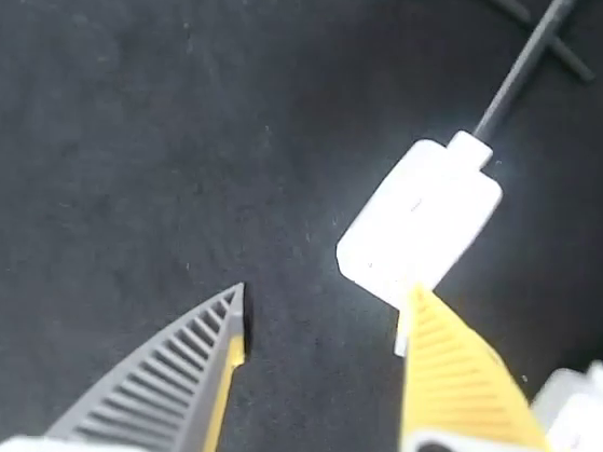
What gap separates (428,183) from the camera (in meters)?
0.148

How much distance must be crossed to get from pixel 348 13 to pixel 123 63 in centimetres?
7.4

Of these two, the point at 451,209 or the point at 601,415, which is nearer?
the point at 451,209

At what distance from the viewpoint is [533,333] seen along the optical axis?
18.5 cm

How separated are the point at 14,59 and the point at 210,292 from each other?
10.4cm

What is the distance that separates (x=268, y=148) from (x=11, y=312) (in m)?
0.121

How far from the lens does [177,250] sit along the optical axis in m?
0.178

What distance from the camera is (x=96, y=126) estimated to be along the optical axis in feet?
0.539

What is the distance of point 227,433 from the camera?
7.94 inches

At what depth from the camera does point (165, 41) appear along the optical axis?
0.509ft

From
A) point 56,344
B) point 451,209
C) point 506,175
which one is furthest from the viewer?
point 56,344

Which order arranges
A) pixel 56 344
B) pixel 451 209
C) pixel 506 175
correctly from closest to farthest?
1. pixel 451 209
2. pixel 506 175
3. pixel 56 344

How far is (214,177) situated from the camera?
0.169 m

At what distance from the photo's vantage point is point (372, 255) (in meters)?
0.152

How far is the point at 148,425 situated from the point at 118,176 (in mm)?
109

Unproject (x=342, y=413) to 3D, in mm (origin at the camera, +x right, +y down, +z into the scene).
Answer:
(16, 75, 197)

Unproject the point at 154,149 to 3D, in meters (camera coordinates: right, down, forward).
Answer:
(-0.050, -0.026, 0.166)

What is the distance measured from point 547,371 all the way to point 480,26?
12.6 cm

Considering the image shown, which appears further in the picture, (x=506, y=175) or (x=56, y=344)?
(x=56, y=344)

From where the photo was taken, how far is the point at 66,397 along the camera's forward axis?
7.86 inches

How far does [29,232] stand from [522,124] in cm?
17.6

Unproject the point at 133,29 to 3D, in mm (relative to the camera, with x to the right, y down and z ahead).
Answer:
(-54, -63, 154)
